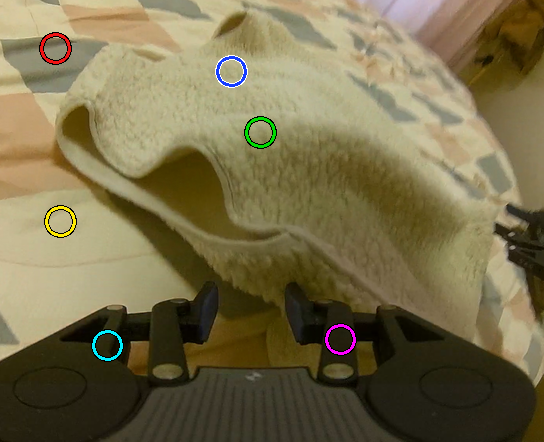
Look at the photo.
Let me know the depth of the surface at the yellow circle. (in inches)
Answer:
6.8 inches
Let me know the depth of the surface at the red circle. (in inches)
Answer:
8.7 inches
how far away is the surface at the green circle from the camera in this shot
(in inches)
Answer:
6.4 inches
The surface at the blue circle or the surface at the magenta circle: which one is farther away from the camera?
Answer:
the surface at the blue circle
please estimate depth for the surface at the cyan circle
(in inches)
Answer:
2.6 inches
